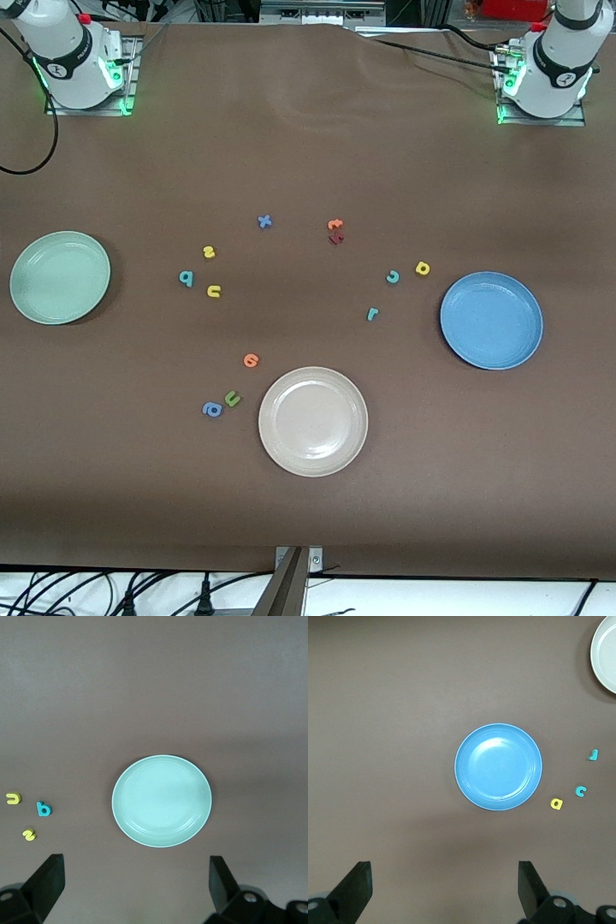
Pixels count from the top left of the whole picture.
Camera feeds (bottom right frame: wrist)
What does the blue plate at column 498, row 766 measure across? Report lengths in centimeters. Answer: 19.8 centimeters.
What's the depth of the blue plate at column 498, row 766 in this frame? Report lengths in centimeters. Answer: 57.8 centimeters.
